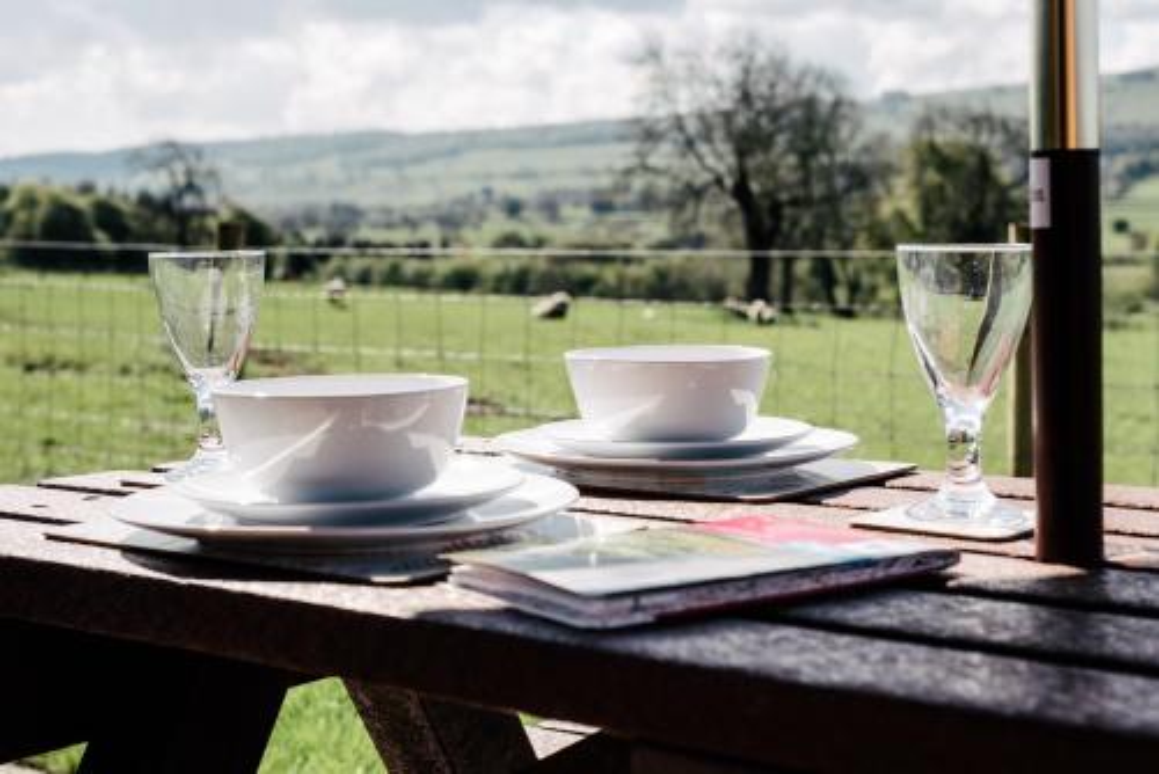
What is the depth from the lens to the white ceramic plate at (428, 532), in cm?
150.3
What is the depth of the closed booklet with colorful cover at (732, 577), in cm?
138.1
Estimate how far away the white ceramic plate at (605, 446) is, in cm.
178.4
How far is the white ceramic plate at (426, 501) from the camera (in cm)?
152.1
